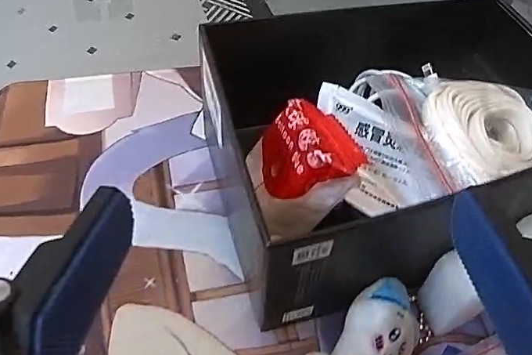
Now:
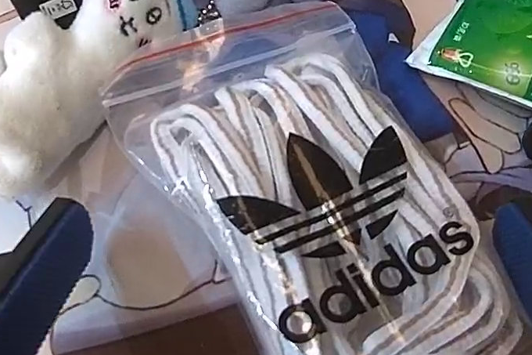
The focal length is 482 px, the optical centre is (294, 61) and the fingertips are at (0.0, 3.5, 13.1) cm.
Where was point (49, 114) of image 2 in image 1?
out of view
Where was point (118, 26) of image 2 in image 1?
out of view
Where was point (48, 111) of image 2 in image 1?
out of view
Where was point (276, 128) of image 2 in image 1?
out of view
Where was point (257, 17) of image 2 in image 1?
[475, 350]
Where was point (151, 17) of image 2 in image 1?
[401, 350]
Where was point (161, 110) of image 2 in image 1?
out of view
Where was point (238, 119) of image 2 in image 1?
out of view
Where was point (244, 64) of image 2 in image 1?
out of view
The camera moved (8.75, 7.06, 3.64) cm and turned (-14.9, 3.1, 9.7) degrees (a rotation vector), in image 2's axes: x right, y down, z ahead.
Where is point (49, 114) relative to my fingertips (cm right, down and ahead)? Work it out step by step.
Same point in image 1: out of view, so can't triangulate
Depth ~ 11.3 cm
Right of the camera ~ -6.3 cm
Down from the camera ~ 1.4 cm
Offset = (right, down, depth) - fingertips = (-6.3, 1.4, 11.3) - (0.0, 3.5, 13.1) = (-6.3, -2.1, -1.8) cm
Would closing now pinch that exact spot? no
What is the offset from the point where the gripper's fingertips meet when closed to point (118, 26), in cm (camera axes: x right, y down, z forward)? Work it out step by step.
Same point in image 1: out of view, so can't triangulate
Depth ~ 13.3 cm
Right of the camera ~ -5.1 cm
Down from the camera ~ -1.0 cm
Offset = (right, down, depth) - fingertips = (-5.1, -1.0, 13.3) - (0.0, 3.5, 13.1) = (-5.1, -4.5, 0.2) cm
Would closing now pinch that exact spot? no
